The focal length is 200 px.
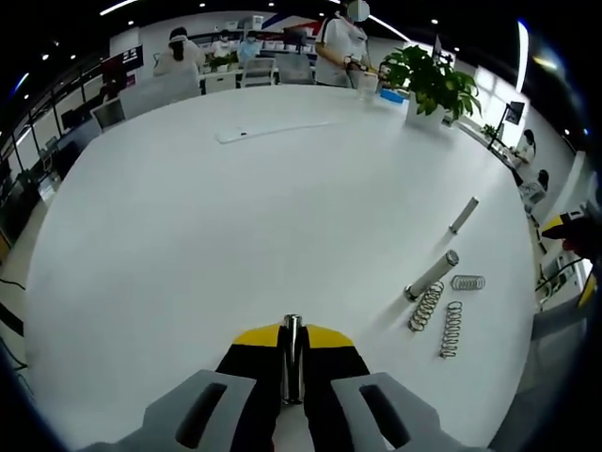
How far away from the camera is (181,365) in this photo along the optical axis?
0.097 meters

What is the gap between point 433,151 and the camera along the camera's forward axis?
405 mm

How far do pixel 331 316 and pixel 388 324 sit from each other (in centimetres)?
4.6

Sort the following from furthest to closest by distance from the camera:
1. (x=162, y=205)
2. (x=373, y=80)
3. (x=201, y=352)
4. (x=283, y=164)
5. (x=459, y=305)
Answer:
(x=373, y=80) > (x=283, y=164) > (x=162, y=205) > (x=459, y=305) > (x=201, y=352)

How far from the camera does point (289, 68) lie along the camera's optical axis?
1568 millimetres

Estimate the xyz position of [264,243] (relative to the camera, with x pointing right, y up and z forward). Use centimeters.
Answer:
(-2.7, -0.8, 17.1)

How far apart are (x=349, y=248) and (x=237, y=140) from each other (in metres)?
0.260

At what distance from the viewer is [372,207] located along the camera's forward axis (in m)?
0.215

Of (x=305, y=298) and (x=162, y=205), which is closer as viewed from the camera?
(x=305, y=298)

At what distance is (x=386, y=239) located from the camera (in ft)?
0.608

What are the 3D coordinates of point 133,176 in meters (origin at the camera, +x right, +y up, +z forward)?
(-0.261, 0.093, 0.229)

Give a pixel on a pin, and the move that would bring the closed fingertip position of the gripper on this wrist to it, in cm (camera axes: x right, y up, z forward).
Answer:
[293, 370], offset (-0.5, -1.3, -2.8)

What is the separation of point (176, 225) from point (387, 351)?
0.217 metres

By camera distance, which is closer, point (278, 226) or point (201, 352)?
point (201, 352)

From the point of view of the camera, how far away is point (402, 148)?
361 millimetres

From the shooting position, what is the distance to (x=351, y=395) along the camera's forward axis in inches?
1.89

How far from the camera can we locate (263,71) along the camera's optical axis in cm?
204.8

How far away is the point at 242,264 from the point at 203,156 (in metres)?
0.202
